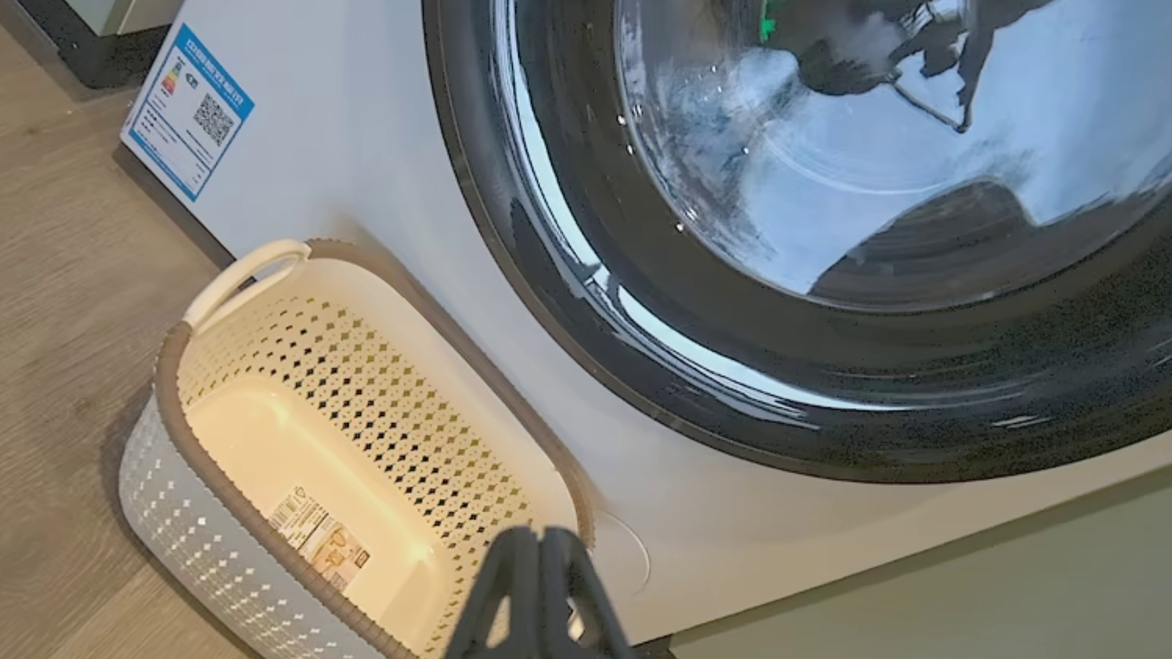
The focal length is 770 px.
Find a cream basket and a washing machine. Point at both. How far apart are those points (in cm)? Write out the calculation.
Cream basket: pixel (345, 450), depth ≈ 61.9 cm
Washing machine: pixel (922, 204), depth ≈ 41.7 cm
Difference in the image plane ≈ 38.8 cm
Depth difference = 61.9 - 41.7 = 20.2 cm
Straight-line distance = sqrt(difference in the image plane^2 + depth difference^2) = sqrt(38.8^2 + 20.2^2) = 43.7 cm
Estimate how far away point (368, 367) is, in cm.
58.4
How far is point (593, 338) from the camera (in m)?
0.48
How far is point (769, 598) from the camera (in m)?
0.60
